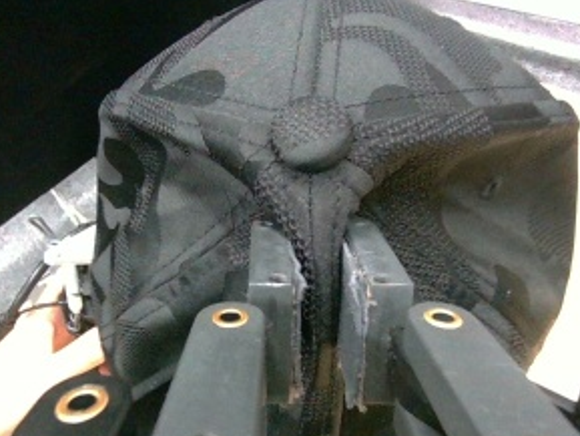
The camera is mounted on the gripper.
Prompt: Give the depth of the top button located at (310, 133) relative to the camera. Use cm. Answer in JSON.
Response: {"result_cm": 9.3}

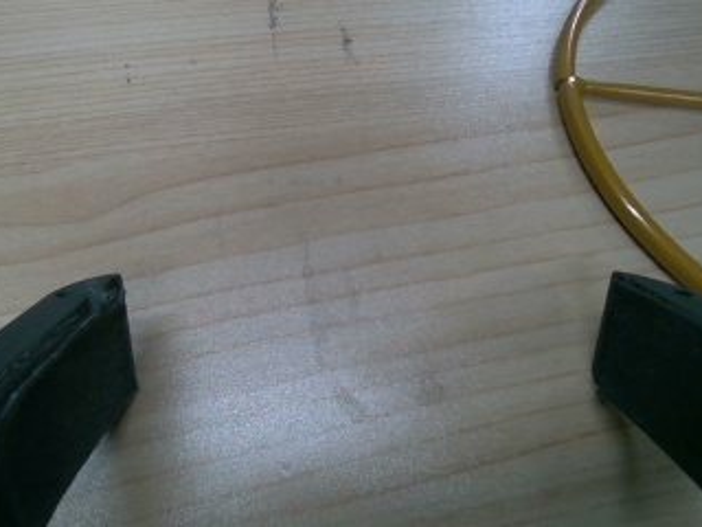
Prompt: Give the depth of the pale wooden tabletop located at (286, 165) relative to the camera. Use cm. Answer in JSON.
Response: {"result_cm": 12.3}

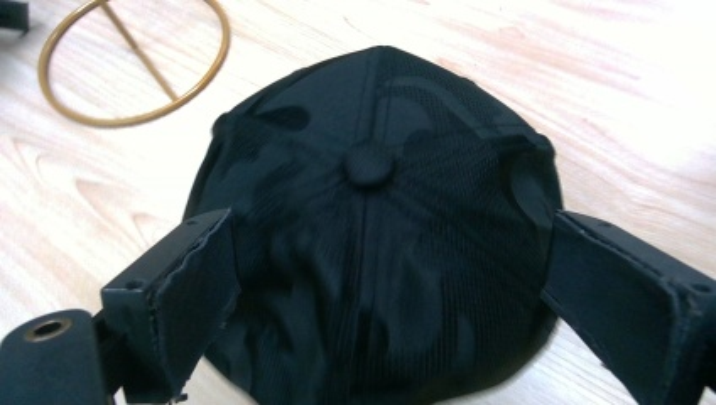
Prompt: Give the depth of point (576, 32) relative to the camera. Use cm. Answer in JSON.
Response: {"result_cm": 29.4}

